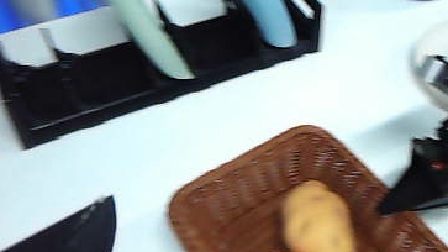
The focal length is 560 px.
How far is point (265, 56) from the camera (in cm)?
76.4
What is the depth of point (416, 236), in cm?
53.4
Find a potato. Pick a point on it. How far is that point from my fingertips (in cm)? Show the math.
Where the fingertips would meet: pixel (307, 213), depth ≈ 13.3 cm
Potato: pixel (316, 216), depth ≈ 53.0 cm
Ahead = object depth − fingertip depth = 53.0 − 13.3 = 39.7 cm
Right of the fingertips ≈ 0.8 cm
Down from the fingertips ≈ 8.4 cm
Total distance = √(ahead² + right² + down²) = √(39.7² + 0.8² + 8.4²) = 40.6 cm
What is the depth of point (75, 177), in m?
0.632
